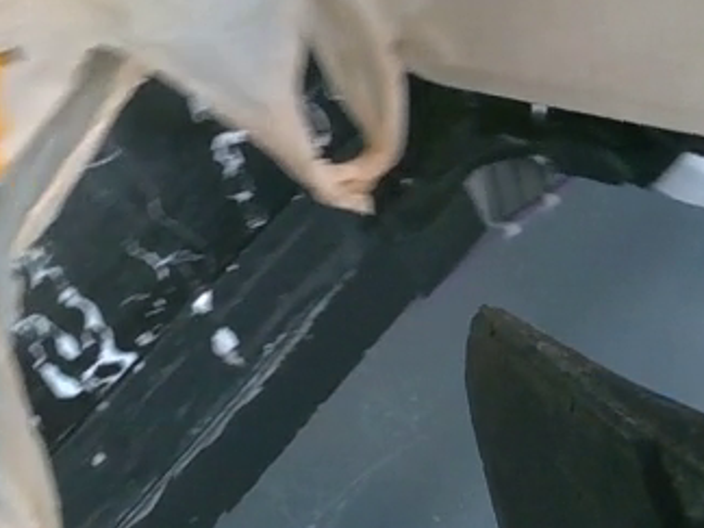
camera to the spot at pixel (579, 194) distance pls
Use inches. Tell me briefly. Approximately 26.7 in.
Where along the depth axis is the spot at pixel (622, 170), counting from the camera in inches? Tell me briefly. Estimated at 19.1 in.
Which of the spot at pixel (98, 524) and the spot at pixel (498, 253) is at the greater distance from the camera? Answer in a sentence. The spot at pixel (498, 253) is the farther one.
For the spot at pixel (353, 255) and the spot at pixel (111, 70), whose distance to the camera is larger? Tell me briefly. Farther: the spot at pixel (353, 255)
need distance the spot at pixel (579, 194) to the spot at pixel (446, 248)
Use inches. Tell me briefly. Roughly 5.0 in in a straight line.
I'd like to know the distance between the spot at pixel (111, 70) and the spot at pixel (353, 255). Use inches. Answer in a sentence. I'd say 8.7 in.
